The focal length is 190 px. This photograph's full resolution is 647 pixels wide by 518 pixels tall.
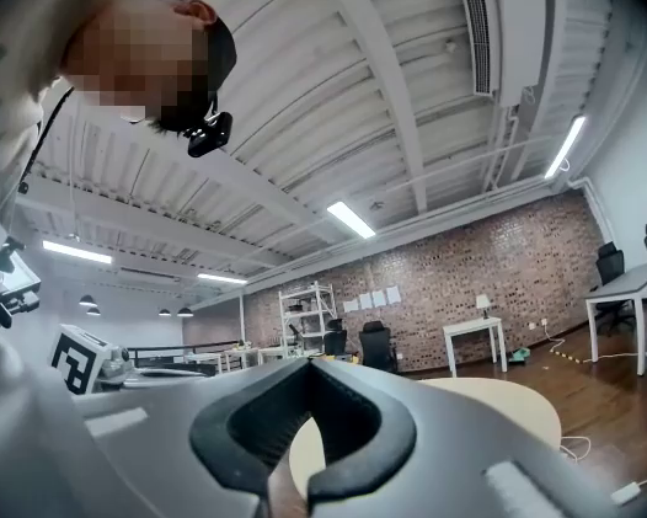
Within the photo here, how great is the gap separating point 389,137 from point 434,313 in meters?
2.678

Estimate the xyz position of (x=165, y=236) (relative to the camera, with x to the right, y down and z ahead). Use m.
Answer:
(-2.260, -0.350, 2.144)

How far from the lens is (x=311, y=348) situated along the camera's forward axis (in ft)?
12.172

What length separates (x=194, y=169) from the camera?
1.396 m

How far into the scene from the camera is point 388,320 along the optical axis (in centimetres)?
315.4

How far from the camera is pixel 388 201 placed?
9.566ft

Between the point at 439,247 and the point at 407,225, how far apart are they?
71.5 centimetres

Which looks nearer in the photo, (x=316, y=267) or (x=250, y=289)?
(x=316, y=267)

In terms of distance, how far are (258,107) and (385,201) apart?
7.421ft

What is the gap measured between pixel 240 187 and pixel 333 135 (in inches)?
42.77

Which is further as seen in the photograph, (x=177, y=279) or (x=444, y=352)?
(x=177, y=279)

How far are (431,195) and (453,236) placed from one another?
0.803 meters

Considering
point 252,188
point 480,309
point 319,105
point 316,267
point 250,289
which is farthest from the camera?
point 250,289

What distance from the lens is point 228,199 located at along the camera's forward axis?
7.425 ft

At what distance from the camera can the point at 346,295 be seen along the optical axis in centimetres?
365.8

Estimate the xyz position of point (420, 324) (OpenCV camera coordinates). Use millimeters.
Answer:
(1653, 1086, 2874)

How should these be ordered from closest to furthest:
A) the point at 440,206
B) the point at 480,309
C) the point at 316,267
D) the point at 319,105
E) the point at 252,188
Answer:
the point at 319,105, the point at 252,188, the point at 480,309, the point at 440,206, the point at 316,267

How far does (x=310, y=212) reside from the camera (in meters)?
2.845

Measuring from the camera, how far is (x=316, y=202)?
272.5 cm

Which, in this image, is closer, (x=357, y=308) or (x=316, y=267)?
(x=357, y=308)

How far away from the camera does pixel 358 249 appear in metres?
3.579

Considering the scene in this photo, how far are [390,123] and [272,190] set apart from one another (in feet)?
4.909

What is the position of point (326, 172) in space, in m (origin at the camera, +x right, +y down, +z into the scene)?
(0.046, -1.061, 2.187)
